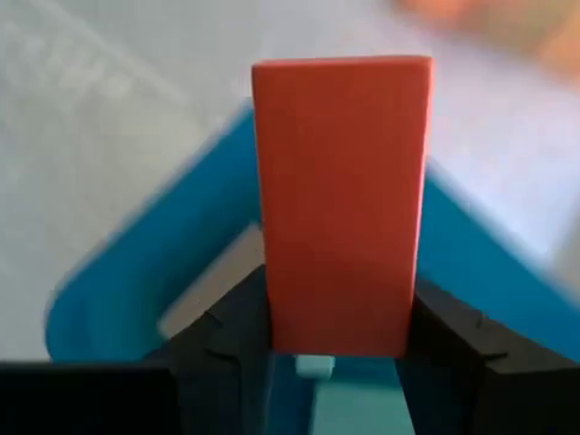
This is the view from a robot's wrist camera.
the red block width (cm) = 3
